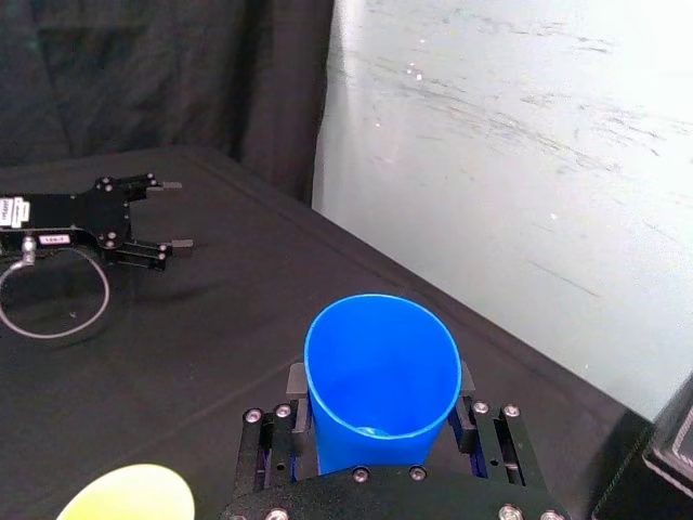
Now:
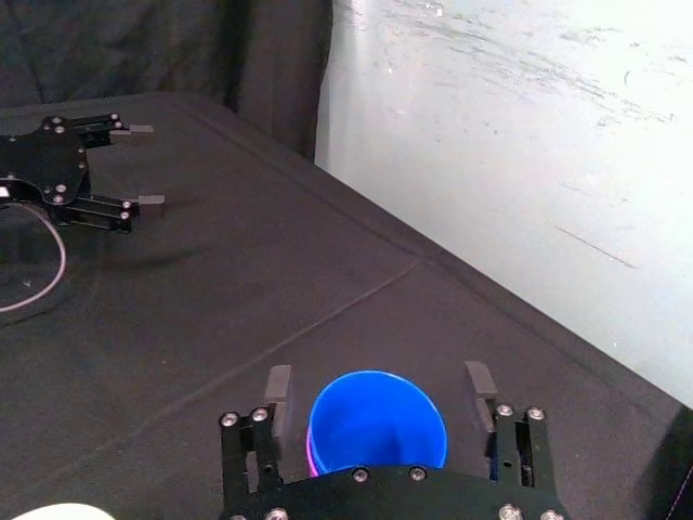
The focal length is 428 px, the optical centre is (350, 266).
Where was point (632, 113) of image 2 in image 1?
[584, 163]
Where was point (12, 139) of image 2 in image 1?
[72, 196]
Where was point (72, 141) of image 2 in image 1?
[118, 197]
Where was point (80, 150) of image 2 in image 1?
[125, 204]
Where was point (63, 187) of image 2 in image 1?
[113, 234]
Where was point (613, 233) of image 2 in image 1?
[577, 265]
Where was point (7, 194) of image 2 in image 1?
[68, 241]
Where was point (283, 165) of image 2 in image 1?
[284, 210]
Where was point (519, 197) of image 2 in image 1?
[495, 235]
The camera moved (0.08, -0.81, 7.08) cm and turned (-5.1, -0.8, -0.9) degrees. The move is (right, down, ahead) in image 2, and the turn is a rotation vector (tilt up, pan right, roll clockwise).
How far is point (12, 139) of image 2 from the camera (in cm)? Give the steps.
Same point in image 1: (72, 196)
Lens distortion: small
With the camera's turn undone = (72, 196) rotated by (5.1, 0.8, 0.9) degrees = (77, 153)
Shift in x = 77 - 12 = 65 px
Pixels from centre = 77 - 350 = -273 px
Depth = (focal length × move right - pixels from centre × move ahead) / shift = (428 × 0.08 - (-273) × 7.08) / 65 = (34.24 - (-1932.84)) / 65 = 1967.08 / 65 = 30.3 cm
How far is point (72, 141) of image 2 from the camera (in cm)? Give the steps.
Same point in image 1: (118, 197)
Lens distortion: small
With the camera's turn undone = (118, 197) rotated by (5.1, 0.8, 0.9) degrees = (123, 154)
Shift in x = 123 - 72 = 51 px
Pixels from centre = 123 - 350 = -227 px
Depth = (focal length × move right - pixels from centre × move ahead) / shift = (428 × 0.08 - (-227) × 7.08) / 51 = (34.24 - (-1607.16)) / 51 = 1641.4 / 51 = 32.2 cm
